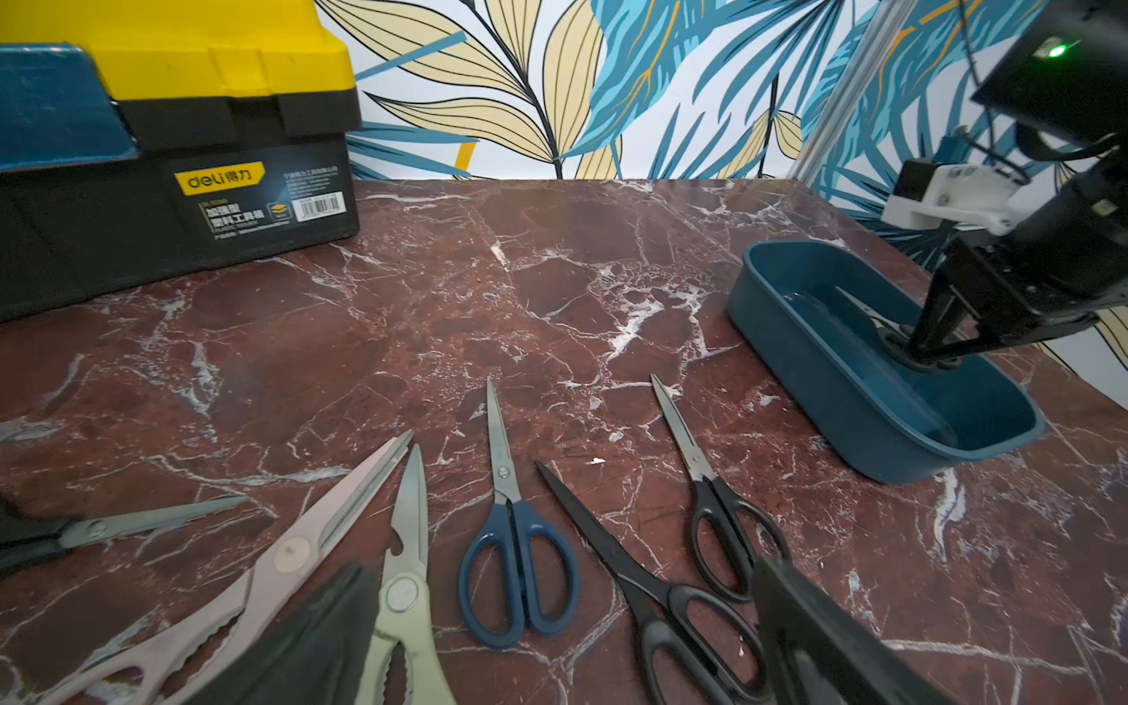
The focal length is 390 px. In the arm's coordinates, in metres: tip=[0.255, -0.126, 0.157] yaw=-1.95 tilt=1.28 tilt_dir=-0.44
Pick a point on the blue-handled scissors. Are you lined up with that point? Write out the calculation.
Blue-handled scissors: at (514, 522)
Spot straight below the gripper: (502, 683)
Error right in the picture ≈ -0.002 m
Error up in the picture ≈ 0.071 m
Picture right, in the arm's axes = (cos(yaw), sin(yaw)) = (cos(-1.95), sin(-1.95)) = (-0.370, -0.929)
Picture up, in the arm's axes = (-sin(yaw), cos(yaw)) = (0.929, -0.370)
Move = error right × picture right + error up × picture up = -0.002 × (-0.370, -0.929) + 0.071 × (0.929, -0.370) = (0.067, -0.024) m
Goal = tip + move = (0.255, -0.126) + (0.067, -0.024) = (0.322, -0.150) m
Distance to move = √(0.067² + (-0.024)²) = 0.071 m
Lined up (within 0.02 m)? 0.071 ≥ 0.02, so no
